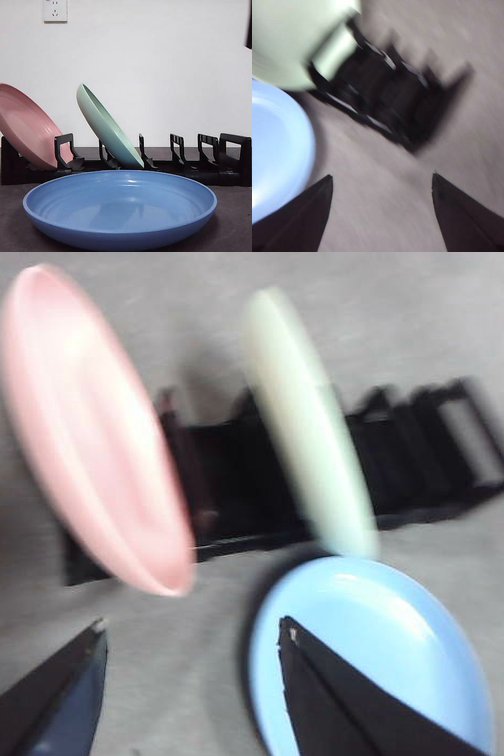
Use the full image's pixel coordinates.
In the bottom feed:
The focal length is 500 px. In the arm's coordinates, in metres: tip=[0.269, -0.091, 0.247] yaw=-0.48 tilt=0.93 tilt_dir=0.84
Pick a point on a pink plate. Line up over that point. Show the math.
Pink plate: at (93, 428)
Spot straight below the gripper: (85, 739)
Error right in the picture ≈ -0.024 m
Error up in the picture ≈ 0.157 m
Picture right, in the arm's axes = (cos(yaw), sin(yaw)) = (cos(-0.48), sin(-0.48)) = (0.887, -0.462)
Picture up, in the arm's axes = (-sin(yaw), cos(yaw)) = (0.462, 0.887)
Move = error right × picture right + error up × picture up = -0.024 × (0.887, -0.462) + 0.157 × (0.462, 0.887) = (0.051, 0.150) m
New position = tip + move = (0.269, -0.091) + (0.051, 0.150) = (0.320, 0.059) m
Length of the move = √(0.051² + 0.150²) = 0.158 m
Lined up already (within 0.02 m)? 0.158 ≥ 0.02, so no
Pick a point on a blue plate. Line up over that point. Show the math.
Blue plate: at (372, 657)
Spot straight below the gripper: (85, 739)
Error right in the picture ≈ 0.222 m
Error up in the picture ≈ 0.066 m
Picture right, in the arm's axes = (cos(yaw), sin(yaw)) = (cos(-0.48), sin(-0.48)) = (0.887, -0.462)
Picture up, in the arm's axes = (-sin(yaw), cos(yaw)) = (0.462, 0.887)
Move = error right × picture right + error up × picture up = 0.222 × (0.887, -0.462) + 0.066 × (0.462, 0.887) = (0.227, -0.044) m
New position = tip + move = (0.269, -0.091) + (0.227, -0.044) = (0.496, -0.135) m
Length of the move = √(0.227² + (-0.044)²) = 0.231 m
Lined up already (within 0.02 m)? 0.231 ≥ 0.02, so no
